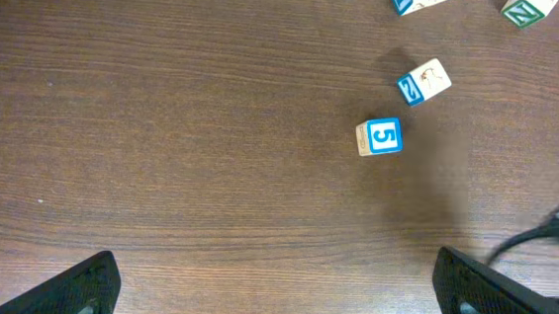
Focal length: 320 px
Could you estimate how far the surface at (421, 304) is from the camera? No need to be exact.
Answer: approx. 0.31 metres
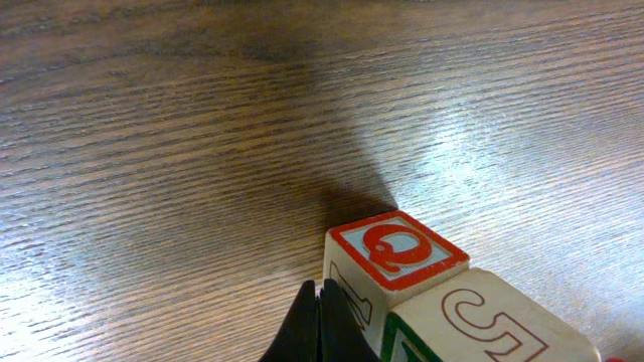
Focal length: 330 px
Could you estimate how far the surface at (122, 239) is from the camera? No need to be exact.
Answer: approx. 0.08 metres
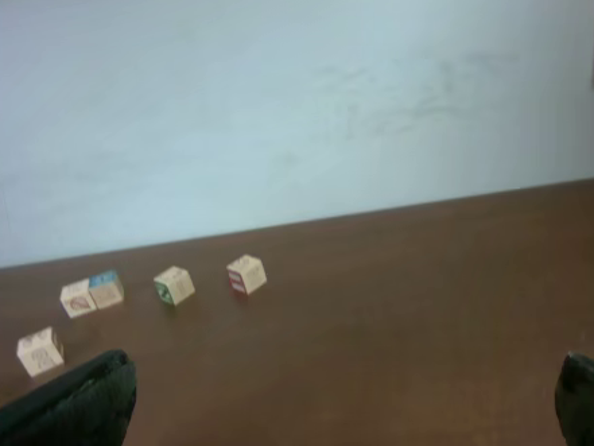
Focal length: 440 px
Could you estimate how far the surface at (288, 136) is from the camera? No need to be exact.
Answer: approx. 0.61 metres
